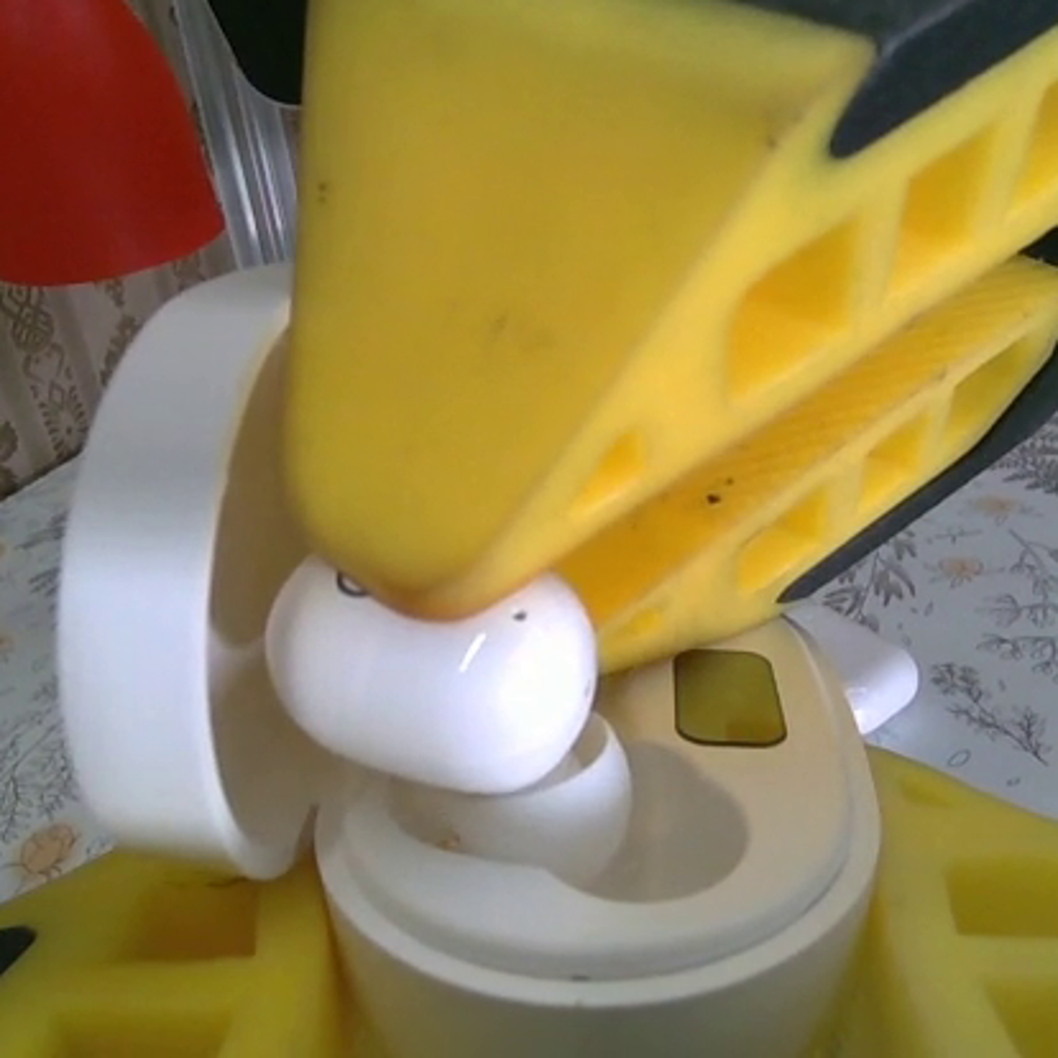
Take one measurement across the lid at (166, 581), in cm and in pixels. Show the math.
Actual size: about 1.3 cm
Edge pixels: (61, 591), (290, 570)
Size in the image = sqrt((290 - 61)^2 + (591 - 570)^2) = 230 px
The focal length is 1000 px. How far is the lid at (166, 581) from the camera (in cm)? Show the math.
Depth = focal length * actual size / size in the image = 1000 * 1.3 / 230 = 5.7 cm
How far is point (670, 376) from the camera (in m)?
0.05
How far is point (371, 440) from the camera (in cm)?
5.7
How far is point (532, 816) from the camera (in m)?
0.06
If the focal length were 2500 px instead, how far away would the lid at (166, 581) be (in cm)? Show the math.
Depth = focal length * actual size / size in the image = 2500 * 1.3 / 230 = 14.1 cm
